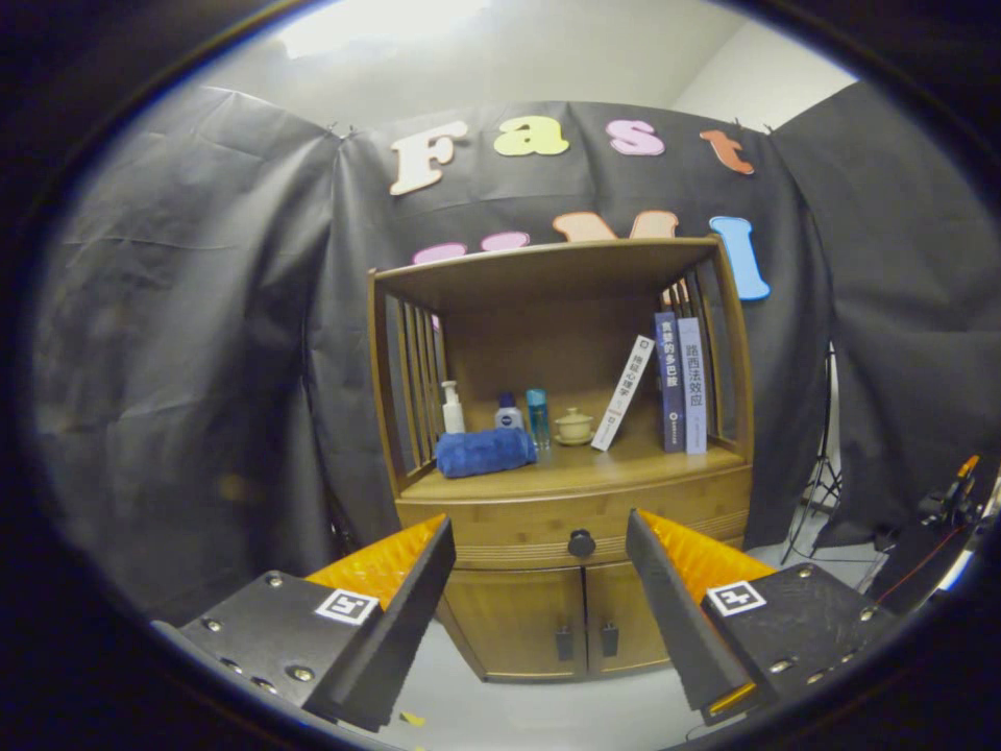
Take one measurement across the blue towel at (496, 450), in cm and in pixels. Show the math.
Actual size ≈ 17.3 cm
Edge pixels: (436, 457), (534, 447)
Size in the image = √((534 - 436)² + (457 - 447)²) = 99 px
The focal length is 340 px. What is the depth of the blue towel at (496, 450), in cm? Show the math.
Depth = focal length · actual size / size in the image = 340 · 17.3 / 99 = 59.4 cm
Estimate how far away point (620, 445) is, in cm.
66.9
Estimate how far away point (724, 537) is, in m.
0.44
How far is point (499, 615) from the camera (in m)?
0.47
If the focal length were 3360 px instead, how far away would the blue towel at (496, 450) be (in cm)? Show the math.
Depth = focal length · actual size / size in the image = 3360 · 17.3 / 99 = 587.2 cm
